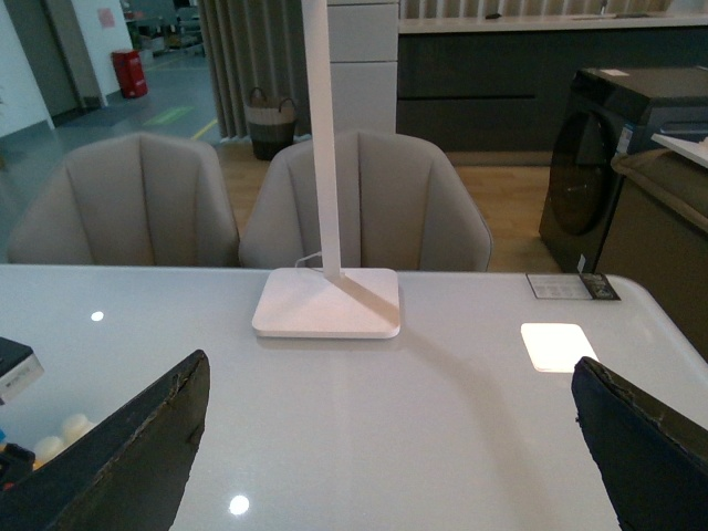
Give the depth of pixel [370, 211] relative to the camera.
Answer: Roughly 96.0 cm.
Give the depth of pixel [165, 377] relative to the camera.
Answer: Roughly 8.7 cm.
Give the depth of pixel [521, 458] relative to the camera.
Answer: Roughly 48.8 cm.
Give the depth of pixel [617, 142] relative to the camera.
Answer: Roughly 164.4 cm.
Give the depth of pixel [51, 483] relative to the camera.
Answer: Roughly 6.2 cm.
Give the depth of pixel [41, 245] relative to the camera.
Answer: Roughly 90.9 cm.
